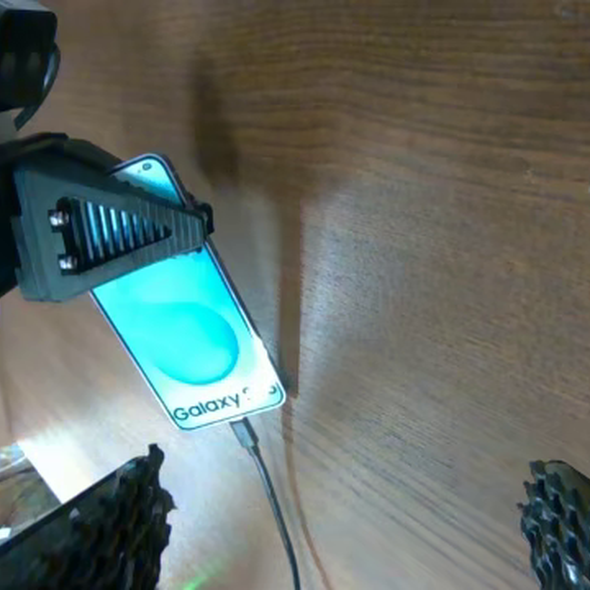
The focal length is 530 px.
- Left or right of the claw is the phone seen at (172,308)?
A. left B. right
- A
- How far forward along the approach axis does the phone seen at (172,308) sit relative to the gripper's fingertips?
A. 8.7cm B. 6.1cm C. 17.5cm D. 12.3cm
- C
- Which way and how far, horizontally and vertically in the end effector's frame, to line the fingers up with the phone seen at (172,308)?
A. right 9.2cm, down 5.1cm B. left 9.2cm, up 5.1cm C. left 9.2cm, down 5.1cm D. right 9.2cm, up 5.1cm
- C
